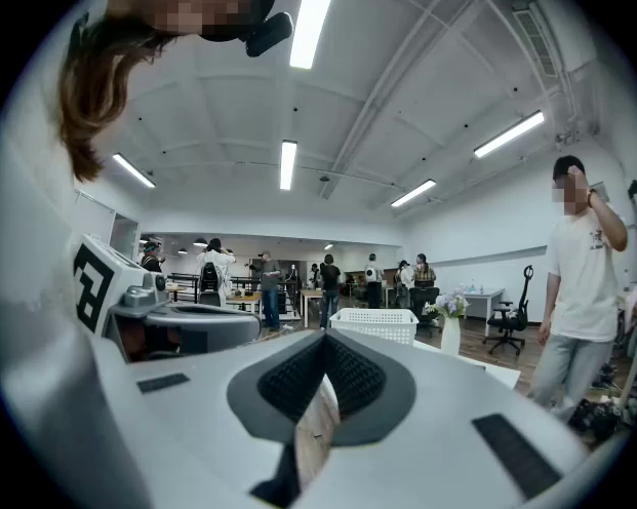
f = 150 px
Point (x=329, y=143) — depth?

about 8.4 ft

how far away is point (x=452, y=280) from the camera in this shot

about 10.4 ft

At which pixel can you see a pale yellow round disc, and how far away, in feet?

not in view

